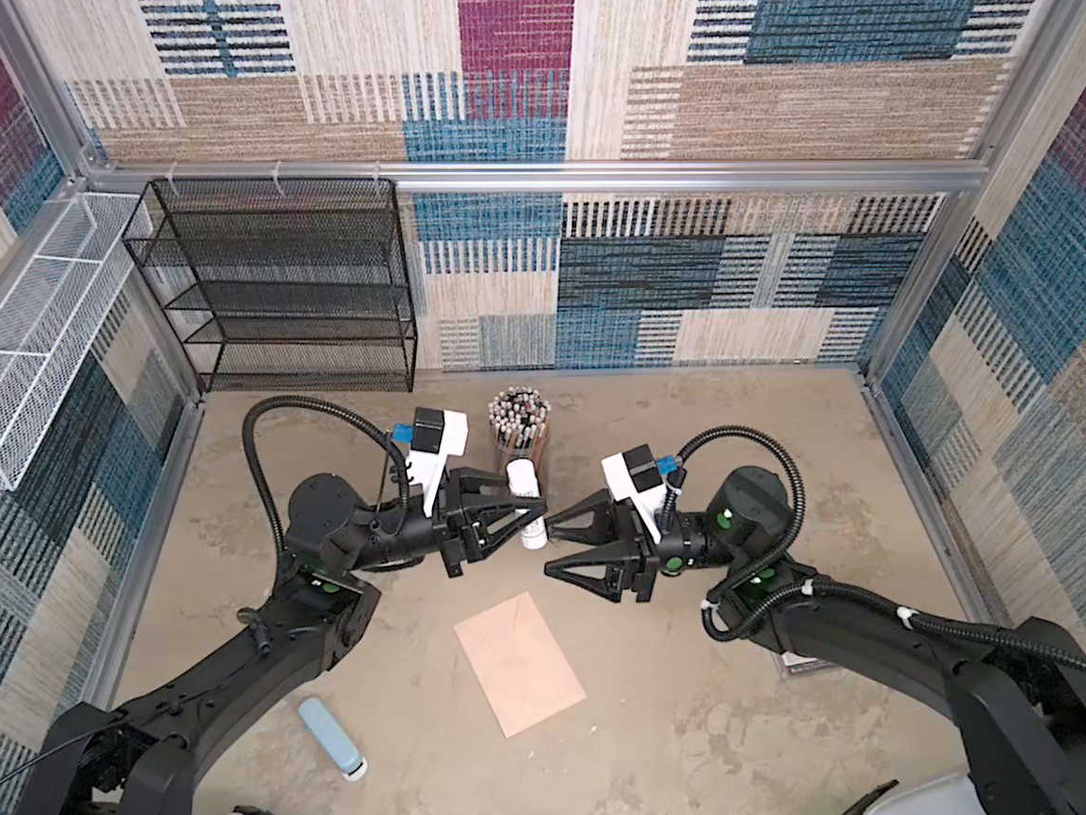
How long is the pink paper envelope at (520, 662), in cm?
15.8
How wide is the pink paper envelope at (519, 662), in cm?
10.9
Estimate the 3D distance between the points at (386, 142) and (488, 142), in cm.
13.5
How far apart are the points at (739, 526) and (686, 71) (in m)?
0.580
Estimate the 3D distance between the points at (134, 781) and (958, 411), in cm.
110.7
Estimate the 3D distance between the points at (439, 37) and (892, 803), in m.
0.914
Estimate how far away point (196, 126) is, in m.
0.910
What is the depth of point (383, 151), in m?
0.949
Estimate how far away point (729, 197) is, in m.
1.020
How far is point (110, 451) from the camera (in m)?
1.023
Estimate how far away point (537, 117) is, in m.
0.913
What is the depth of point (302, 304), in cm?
114.7
